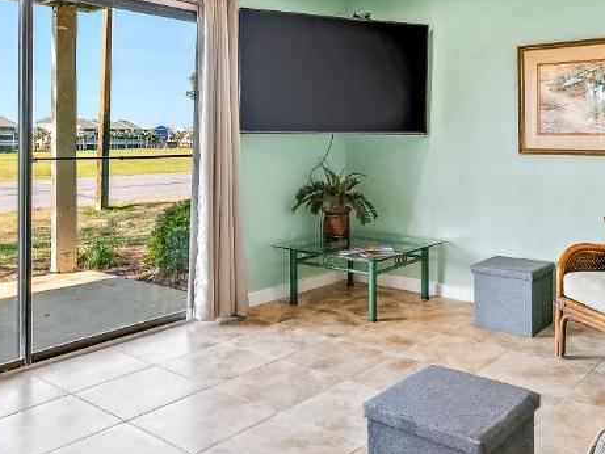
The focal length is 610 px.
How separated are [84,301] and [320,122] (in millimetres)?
2074

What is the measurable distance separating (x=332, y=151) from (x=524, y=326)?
7.15 ft

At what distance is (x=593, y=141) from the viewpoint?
385 centimetres

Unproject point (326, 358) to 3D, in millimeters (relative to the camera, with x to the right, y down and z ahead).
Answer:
(145, 717, 3543)

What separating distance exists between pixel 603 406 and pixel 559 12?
251 cm

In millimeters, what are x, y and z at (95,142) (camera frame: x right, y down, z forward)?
(-1302, -555, 3896)

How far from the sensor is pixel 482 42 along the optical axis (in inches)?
168

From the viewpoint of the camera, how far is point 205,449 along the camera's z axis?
8.62 ft

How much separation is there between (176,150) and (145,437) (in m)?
2.02

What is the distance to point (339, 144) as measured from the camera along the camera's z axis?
5236 mm

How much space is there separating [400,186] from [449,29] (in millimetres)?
1321

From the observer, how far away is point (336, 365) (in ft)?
11.3

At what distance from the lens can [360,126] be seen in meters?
4.44

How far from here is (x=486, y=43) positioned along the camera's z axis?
167 inches

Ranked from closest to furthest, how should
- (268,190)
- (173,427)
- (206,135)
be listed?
1. (173,427)
2. (206,135)
3. (268,190)

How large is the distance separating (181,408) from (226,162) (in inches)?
65.3

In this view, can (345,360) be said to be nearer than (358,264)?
Yes

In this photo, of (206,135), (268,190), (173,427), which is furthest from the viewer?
(268,190)

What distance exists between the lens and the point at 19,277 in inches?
134

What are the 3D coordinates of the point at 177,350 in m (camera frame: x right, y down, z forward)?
(-0.71, 0.69, 3.72)

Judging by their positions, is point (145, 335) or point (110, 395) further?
point (145, 335)

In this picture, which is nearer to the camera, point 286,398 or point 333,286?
point 286,398

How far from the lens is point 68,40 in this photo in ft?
12.0
